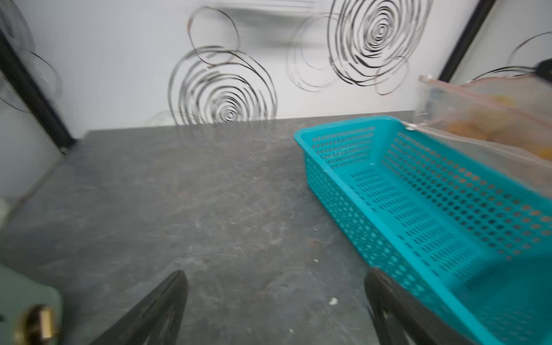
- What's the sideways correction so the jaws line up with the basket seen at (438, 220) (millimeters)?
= 305 right
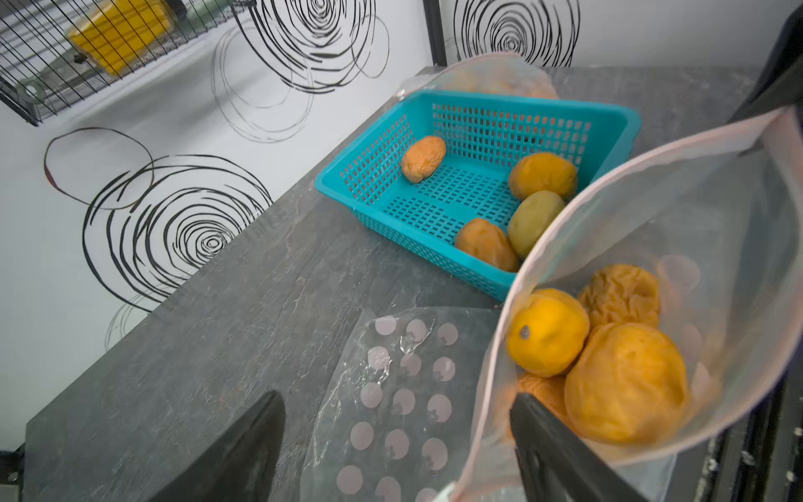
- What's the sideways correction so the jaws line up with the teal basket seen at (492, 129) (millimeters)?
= 145 right
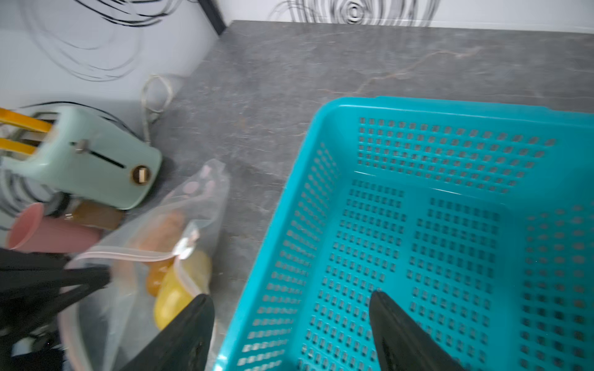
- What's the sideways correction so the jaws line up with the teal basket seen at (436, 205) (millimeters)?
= 181 right
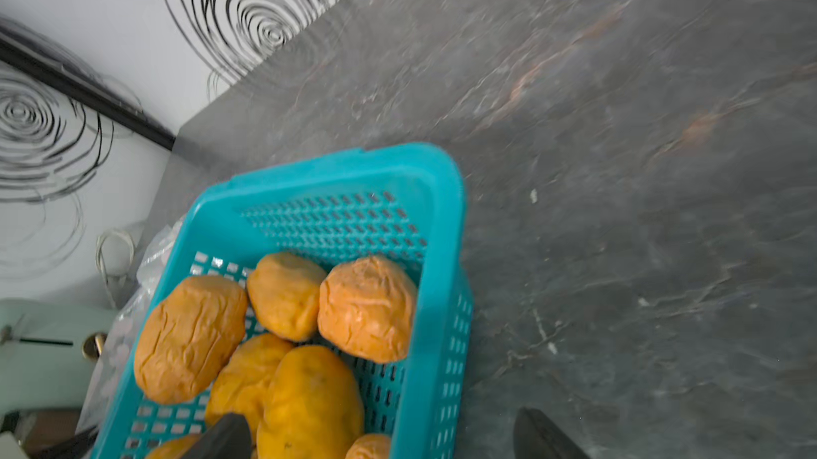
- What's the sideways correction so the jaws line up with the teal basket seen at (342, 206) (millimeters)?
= 26 left
